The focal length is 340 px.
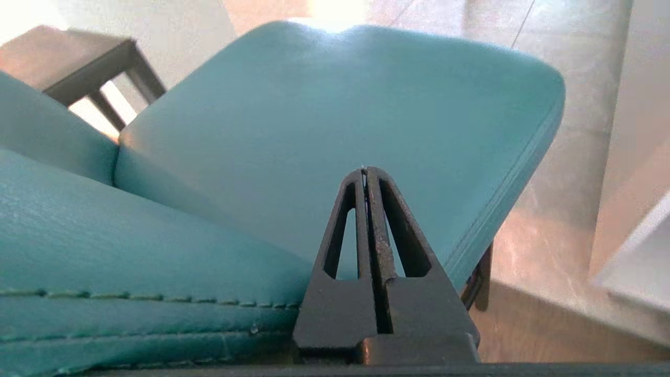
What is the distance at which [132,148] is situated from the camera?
32.0 cm

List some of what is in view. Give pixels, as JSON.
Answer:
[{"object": "teal seat", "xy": [339, 104]}]

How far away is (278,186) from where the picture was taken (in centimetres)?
25.5

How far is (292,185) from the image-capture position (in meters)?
0.25

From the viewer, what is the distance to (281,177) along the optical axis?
260 mm

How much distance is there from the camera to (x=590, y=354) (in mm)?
643
